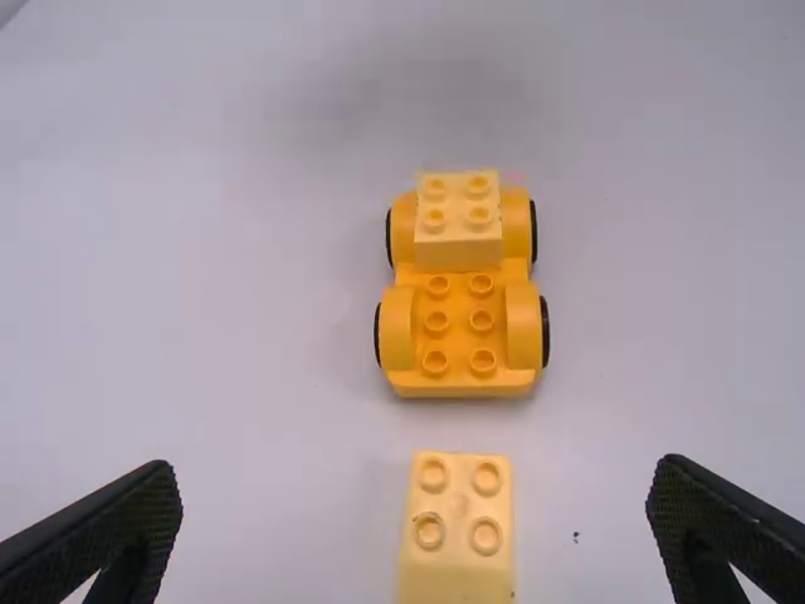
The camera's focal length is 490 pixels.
Sideways adjustment for the yellow block located at (x=457, y=553)? A rough figure will do.

Best guess: 1 cm right.

